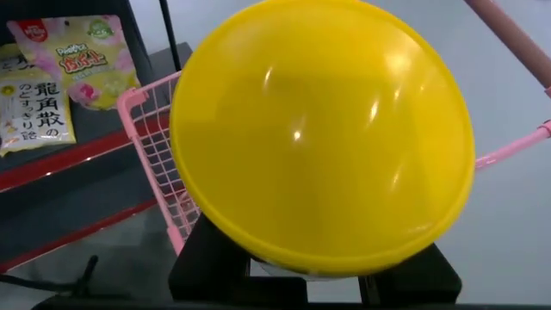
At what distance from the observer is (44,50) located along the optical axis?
51.7cm

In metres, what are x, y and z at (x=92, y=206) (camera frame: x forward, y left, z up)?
(0.950, 0.605, -0.161)

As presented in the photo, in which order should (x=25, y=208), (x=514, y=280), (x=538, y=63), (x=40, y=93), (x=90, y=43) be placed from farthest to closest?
(x=514, y=280) → (x=25, y=208) → (x=40, y=93) → (x=90, y=43) → (x=538, y=63)

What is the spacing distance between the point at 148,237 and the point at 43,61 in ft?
2.323

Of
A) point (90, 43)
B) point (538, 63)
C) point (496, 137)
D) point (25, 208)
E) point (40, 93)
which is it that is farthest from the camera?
point (496, 137)

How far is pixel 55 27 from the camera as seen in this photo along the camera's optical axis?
503mm

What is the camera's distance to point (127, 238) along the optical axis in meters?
1.041

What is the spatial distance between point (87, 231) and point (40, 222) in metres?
0.133

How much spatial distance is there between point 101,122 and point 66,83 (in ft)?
0.346

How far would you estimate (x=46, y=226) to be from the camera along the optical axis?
91.1 cm

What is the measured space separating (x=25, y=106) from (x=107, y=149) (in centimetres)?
17.7

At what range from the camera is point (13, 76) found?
0.620m

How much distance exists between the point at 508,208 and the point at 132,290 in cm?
151.4

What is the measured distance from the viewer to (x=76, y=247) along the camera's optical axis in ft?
3.289

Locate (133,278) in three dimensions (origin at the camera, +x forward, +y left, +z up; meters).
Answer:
(1.012, 0.501, -0.427)

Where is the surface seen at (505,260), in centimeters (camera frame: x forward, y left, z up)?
(110.2, -88.6, -39.3)

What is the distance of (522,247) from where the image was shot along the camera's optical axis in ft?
3.697

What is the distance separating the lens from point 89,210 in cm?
94.5

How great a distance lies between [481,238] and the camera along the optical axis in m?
1.142

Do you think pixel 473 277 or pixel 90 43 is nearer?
pixel 90 43

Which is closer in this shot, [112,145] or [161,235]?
[112,145]

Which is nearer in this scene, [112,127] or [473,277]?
[112,127]

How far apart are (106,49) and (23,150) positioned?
28.1 centimetres
